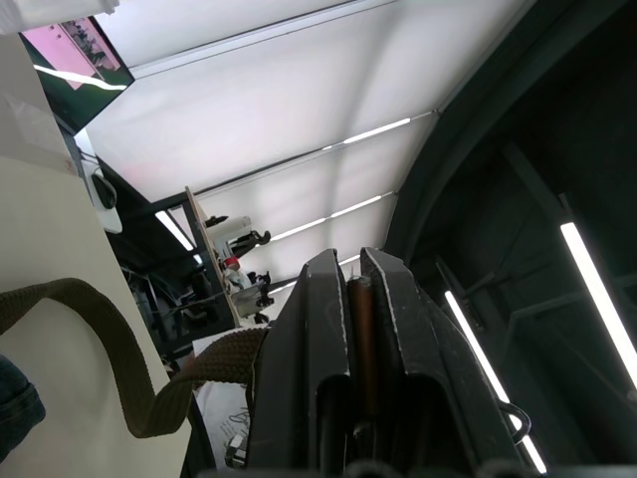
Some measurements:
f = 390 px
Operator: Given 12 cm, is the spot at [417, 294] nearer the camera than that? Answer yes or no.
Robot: yes
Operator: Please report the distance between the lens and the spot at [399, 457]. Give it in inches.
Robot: 2.5 in
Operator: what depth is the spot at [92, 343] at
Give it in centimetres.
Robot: 37.6 cm
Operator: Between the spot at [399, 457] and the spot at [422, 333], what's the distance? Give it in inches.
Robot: 0.8 in
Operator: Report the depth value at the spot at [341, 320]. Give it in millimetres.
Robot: 66 mm
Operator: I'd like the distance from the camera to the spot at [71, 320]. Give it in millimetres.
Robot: 357 mm
